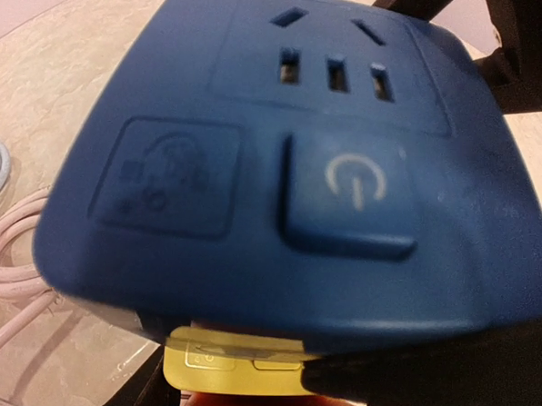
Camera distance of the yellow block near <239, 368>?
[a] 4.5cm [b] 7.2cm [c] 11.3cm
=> b
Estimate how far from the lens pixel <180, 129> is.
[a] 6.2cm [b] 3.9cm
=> b
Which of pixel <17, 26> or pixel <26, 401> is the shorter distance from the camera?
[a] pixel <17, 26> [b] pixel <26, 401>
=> b
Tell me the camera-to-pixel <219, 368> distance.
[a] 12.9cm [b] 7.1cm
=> b
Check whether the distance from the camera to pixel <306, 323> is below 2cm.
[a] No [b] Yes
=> a
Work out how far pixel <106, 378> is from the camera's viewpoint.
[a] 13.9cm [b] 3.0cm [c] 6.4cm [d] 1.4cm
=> a
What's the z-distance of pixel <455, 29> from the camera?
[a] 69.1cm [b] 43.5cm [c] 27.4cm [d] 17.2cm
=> b
